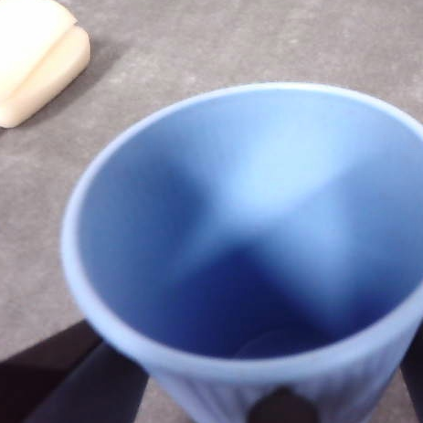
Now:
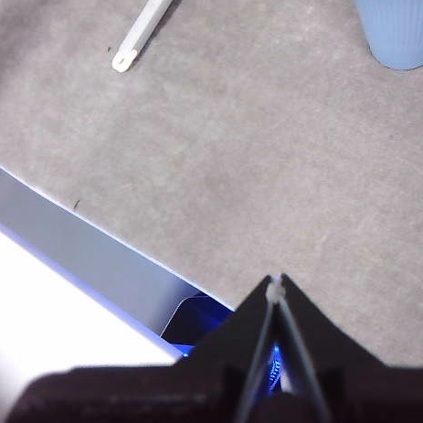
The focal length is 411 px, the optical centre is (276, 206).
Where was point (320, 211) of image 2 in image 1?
out of view
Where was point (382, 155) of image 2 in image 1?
out of view
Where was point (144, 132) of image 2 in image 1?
out of view
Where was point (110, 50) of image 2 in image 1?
out of view
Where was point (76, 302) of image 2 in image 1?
out of view
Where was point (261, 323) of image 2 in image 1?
on the gripper
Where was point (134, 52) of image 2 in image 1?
out of view
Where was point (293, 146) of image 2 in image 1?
out of view
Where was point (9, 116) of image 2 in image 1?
out of view
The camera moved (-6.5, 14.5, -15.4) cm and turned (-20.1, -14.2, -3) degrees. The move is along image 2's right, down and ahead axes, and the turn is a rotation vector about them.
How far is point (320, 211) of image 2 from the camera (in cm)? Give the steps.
Match in image 1: out of view, so can't triangulate
Depth ≈ 31.1 cm
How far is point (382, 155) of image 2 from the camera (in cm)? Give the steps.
Match in image 1: out of view, so can't triangulate
Depth ≈ 30.9 cm
